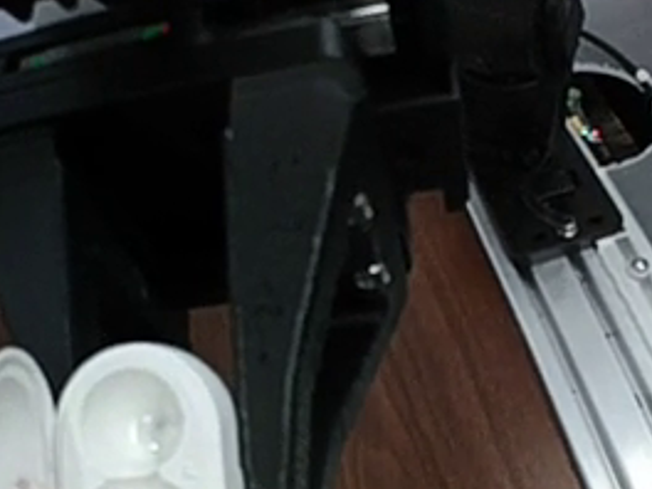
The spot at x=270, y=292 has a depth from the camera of 0.116 meters.
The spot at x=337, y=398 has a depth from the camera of 0.142 meters.
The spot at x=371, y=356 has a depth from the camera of 0.153 meters.
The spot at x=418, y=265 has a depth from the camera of 0.468 meters.
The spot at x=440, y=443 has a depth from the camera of 0.394 meters.
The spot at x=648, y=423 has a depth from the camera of 0.380 meters.
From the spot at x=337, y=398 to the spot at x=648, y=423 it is 0.291 meters.
